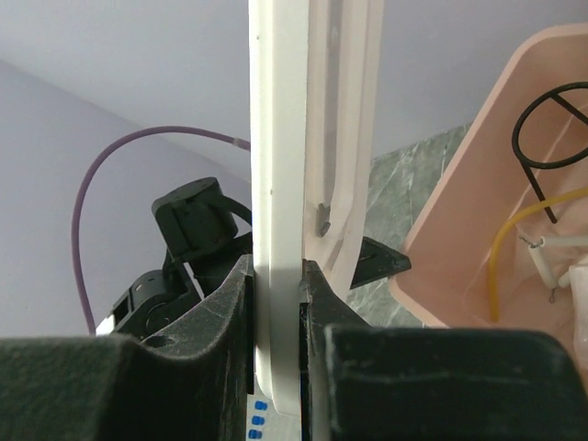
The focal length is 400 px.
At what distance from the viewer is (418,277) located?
403mm

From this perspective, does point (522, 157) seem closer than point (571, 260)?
Yes

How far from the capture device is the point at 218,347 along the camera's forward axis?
0.226ft

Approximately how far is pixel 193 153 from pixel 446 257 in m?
0.701

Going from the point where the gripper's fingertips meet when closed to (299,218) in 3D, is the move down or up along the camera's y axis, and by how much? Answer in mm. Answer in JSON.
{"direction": "up", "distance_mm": 19}

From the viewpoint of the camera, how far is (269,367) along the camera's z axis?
0.407 ft

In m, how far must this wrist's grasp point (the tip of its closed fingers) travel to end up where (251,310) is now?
0.052

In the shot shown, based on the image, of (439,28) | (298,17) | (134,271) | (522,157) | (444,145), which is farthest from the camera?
(134,271)

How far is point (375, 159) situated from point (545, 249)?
1.229 ft

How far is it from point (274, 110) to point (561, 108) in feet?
1.311

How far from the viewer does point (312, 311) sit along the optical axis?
9.2cm

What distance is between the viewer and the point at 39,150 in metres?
0.772

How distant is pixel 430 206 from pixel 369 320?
0.268 m

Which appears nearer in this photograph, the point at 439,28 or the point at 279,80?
the point at 279,80

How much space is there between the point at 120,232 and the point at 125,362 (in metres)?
0.867

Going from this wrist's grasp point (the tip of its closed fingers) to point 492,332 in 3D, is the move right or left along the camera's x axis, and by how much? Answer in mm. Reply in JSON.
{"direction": "right", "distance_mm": 21}

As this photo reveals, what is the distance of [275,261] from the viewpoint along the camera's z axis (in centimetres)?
11.7

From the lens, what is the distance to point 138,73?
70.5cm

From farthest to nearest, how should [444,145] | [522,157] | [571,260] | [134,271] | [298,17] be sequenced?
[134,271] → [444,145] → [571,260] → [522,157] → [298,17]

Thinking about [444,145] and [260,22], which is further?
[444,145]

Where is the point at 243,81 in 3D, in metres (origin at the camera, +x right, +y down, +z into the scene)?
(-0.083, -0.227, 0.650)

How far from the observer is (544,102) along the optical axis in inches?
14.70

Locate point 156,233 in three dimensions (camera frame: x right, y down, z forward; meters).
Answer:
(-0.300, 0.029, 0.875)

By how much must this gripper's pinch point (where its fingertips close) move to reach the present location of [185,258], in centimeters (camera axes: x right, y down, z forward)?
(-10.1, 1.9, 23.4)

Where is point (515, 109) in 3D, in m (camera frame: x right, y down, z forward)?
(0.215, -0.107, 0.380)

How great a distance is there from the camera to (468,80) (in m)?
0.522

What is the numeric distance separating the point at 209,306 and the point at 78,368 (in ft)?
0.215
